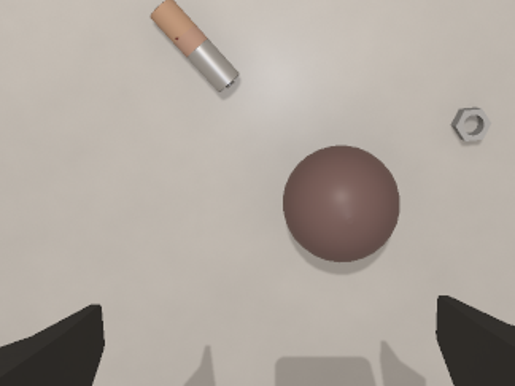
What lateral offset separates the ball from the gripper's fingertips, in mm? Use a full sentence.
The TCP must translate sideways to align with the ball, by 32 mm right.
Forward distance along the gripper's pointing direction, fingertips to the battery, in mm? Use a full sentence.
To be level with the battery, the gripper must still advance 161 mm.
how much to move the arm left or right and up or down so it lines up with the battery
(Unit: mm) Use a full sentence.
Getting the TCP in line with the battery takes 35 mm left and 59 mm up.
Along the gripper's forward direction, how far do the fingertips have left to the ball, in mm? Use a full sentence.
Along the gripper's pointing direction, the ball lies ahead of the fingertips by 119 mm.
